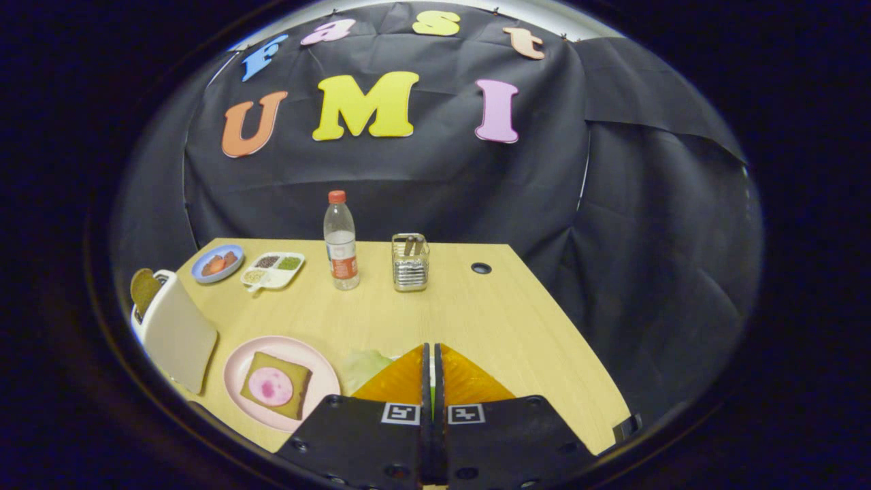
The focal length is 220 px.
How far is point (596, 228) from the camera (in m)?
0.687
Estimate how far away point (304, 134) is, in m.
0.552
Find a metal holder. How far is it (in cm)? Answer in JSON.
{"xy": [410, 263], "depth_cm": 45.0}
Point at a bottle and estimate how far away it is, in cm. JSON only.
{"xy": [340, 245], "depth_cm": 39.7}
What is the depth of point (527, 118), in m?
0.641
